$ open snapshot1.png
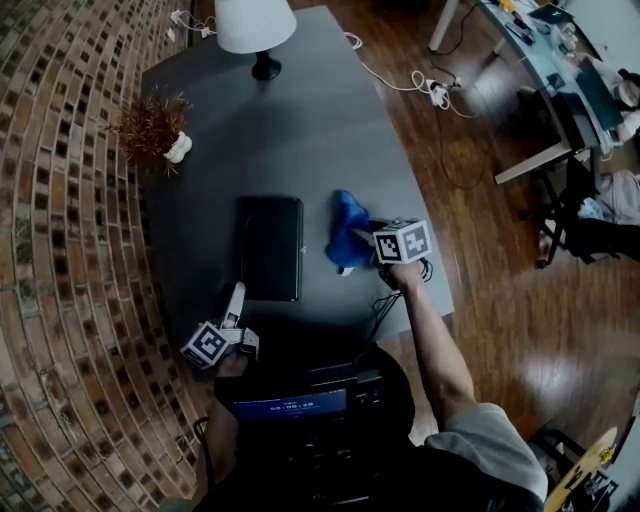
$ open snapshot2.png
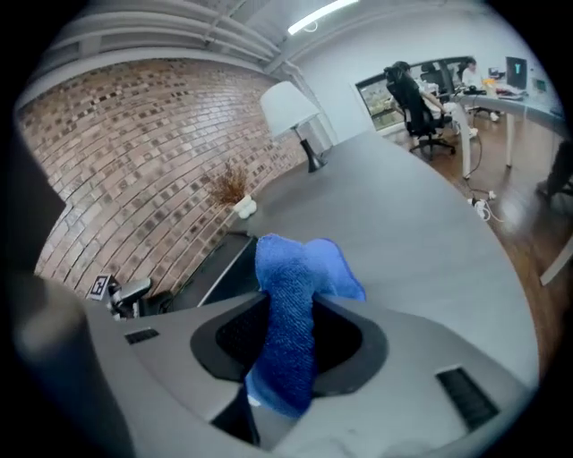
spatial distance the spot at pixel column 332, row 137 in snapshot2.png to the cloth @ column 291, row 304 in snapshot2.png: 349 centimetres
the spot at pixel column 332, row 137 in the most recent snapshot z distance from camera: 266 centimetres
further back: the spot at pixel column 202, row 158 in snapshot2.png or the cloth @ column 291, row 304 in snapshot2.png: the spot at pixel column 202, row 158 in snapshot2.png
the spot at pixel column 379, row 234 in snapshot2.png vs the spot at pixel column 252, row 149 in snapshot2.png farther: the spot at pixel column 252, row 149 in snapshot2.png
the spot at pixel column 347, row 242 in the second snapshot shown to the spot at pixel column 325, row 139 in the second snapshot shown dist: 338 centimetres
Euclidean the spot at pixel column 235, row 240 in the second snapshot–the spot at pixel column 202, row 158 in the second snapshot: 82 centimetres
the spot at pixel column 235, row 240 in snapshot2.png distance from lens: 26 centimetres
